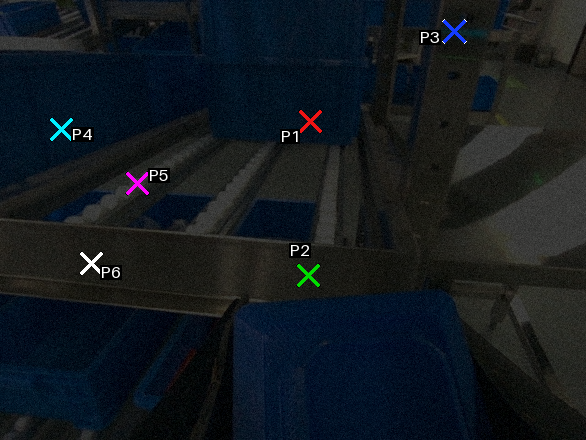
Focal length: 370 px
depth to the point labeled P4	570 millimetres.
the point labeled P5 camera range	560 millimetres.
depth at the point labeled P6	397 millimetres.
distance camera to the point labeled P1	784 millimetres.
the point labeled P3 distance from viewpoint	346 millimetres.
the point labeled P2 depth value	364 millimetres.
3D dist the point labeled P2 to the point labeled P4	474 millimetres.
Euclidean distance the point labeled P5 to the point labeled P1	384 millimetres.
